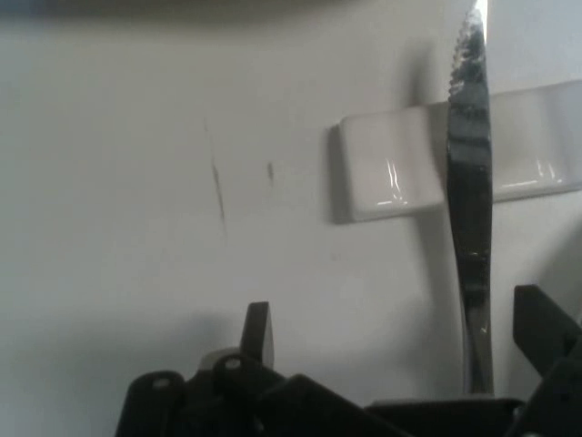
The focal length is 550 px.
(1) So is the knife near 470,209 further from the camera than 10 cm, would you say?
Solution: Yes.
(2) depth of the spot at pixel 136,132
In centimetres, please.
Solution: 24.3 cm.
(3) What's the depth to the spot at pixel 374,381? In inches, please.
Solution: 9.1 in.
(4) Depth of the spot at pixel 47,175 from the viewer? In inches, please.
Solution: 9.6 in.
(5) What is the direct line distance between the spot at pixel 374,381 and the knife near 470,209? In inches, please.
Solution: 3.2 in.
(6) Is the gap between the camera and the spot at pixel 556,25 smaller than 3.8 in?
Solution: No.
